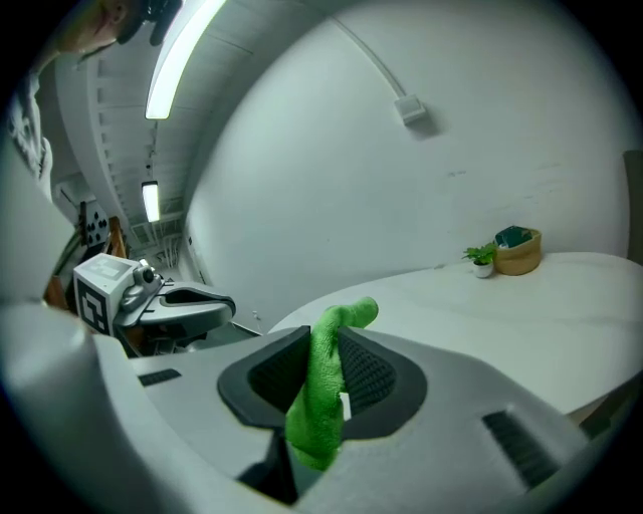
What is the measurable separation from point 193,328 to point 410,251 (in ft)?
2.145

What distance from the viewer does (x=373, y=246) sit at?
0.633 m

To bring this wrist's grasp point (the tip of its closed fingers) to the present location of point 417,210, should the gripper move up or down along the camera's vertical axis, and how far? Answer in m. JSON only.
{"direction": "up", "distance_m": 0.207}

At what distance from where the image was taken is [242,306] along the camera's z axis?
170.5cm

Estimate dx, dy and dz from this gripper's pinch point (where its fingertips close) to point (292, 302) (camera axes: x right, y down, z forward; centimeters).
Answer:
(-21.2, 32.4, 97.0)

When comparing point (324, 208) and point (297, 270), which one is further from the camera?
point (297, 270)

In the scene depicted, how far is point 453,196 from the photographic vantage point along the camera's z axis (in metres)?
0.410

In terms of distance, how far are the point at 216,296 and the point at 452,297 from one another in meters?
0.517

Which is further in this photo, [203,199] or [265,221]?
[203,199]

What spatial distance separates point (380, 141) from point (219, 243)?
180.0 centimetres

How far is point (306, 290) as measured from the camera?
3.112 ft

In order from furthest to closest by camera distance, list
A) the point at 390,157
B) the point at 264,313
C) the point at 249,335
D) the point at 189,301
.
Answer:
the point at 249,335 → the point at 264,313 → the point at 390,157 → the point at 189,301

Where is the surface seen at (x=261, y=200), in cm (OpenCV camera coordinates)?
(-40.2, -34.3, 93.5)

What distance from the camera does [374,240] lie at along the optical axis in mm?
622

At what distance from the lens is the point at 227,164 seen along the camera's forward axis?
106.1cm

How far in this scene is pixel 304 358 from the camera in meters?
0.098

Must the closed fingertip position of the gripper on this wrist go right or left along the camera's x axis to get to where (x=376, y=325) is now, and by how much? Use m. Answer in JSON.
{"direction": "right", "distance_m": 0.150}

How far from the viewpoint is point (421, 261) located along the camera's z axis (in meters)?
0.536

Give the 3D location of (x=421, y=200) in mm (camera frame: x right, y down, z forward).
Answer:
(360, -188, 477)

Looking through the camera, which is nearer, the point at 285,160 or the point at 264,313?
the point at 285,160

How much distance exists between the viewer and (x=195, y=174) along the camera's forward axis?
61.82 inches

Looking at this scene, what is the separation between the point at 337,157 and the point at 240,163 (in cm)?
81.0

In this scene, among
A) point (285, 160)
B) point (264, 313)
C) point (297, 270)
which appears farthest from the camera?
point (264, 313)

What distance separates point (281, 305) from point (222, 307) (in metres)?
1.123

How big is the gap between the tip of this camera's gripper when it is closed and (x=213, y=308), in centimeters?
11.5

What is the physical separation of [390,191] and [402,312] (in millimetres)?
433

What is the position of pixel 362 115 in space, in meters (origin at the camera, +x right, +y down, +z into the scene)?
(0.161, -0.551, 0.479)
